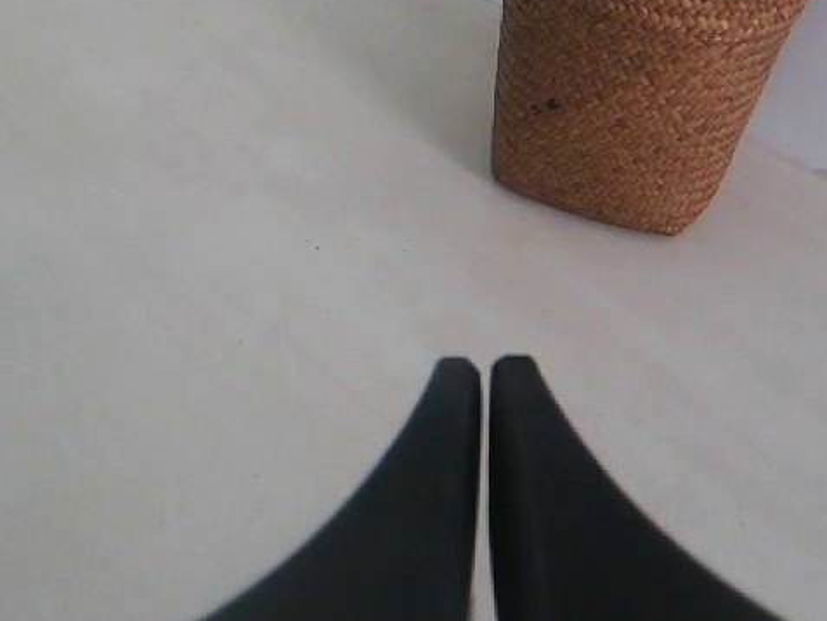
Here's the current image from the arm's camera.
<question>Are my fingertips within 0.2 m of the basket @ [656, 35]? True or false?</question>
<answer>false</answer>
